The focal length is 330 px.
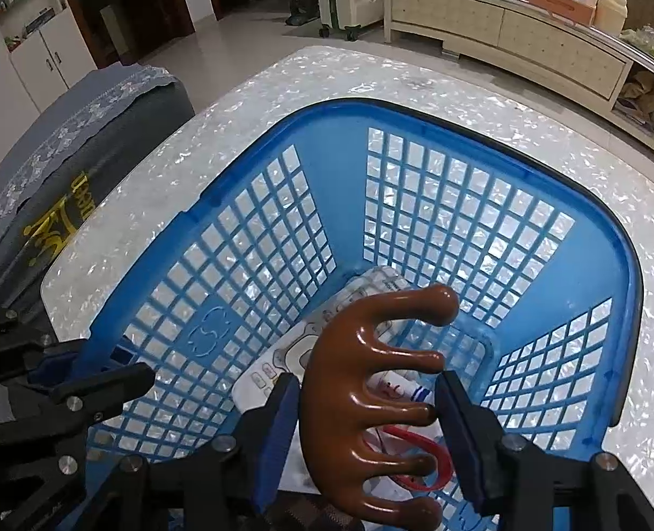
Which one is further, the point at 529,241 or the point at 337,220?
the point at 337,220

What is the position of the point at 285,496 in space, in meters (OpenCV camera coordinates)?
(-0.028, 0.128, 0.151)

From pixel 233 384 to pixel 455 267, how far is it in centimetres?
16.2

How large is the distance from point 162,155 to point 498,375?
438mm

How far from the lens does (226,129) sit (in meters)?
0.380

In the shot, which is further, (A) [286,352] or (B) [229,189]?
(A) [286,352]

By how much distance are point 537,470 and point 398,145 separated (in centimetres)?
16.2

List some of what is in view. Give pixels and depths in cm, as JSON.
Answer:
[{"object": "blue basket", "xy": [601, 251], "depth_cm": 11.0}, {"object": "brown wooden comb", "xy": [366, 413], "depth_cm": 10.3}]

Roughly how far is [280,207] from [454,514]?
0.183 metres

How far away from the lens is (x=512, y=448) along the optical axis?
0.063 meters

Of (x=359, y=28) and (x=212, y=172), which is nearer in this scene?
(x=212, y=172)

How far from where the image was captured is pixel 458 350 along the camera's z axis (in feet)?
0.695

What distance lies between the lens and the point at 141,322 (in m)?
0.126

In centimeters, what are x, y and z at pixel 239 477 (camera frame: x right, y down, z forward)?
(-2.3, 5.0, 6.6)

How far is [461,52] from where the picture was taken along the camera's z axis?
123.9 cm

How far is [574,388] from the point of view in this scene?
10.2cm

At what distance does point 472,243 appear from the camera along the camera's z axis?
0.594ft

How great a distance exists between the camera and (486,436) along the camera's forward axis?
0.072 meters
